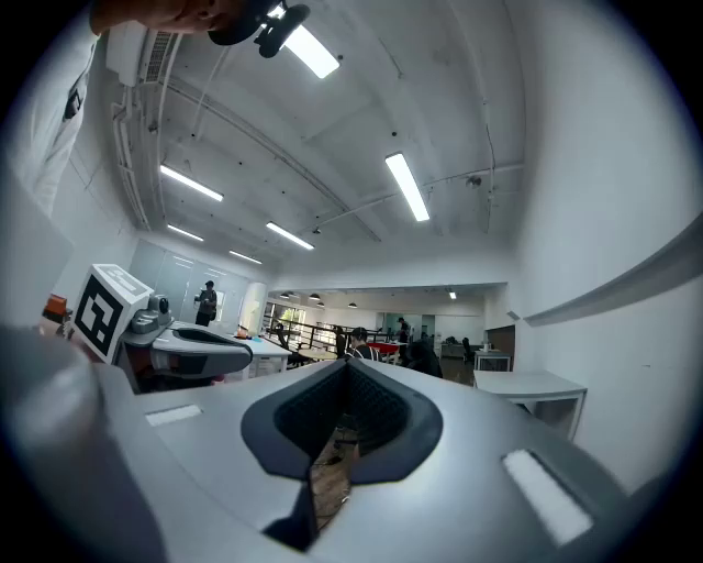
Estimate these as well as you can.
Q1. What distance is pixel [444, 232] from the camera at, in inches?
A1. 125.9 inches or so.

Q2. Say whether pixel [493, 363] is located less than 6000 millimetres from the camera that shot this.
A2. Yes.

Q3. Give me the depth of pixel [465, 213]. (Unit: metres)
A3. Depth: 2.607 metres.

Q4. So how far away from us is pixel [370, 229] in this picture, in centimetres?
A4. Looks like 381.5 centimetres.

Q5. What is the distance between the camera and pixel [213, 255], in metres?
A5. Somewhere near 4.818 metres.

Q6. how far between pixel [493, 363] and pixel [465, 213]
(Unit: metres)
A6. Close to 3.674 metres.

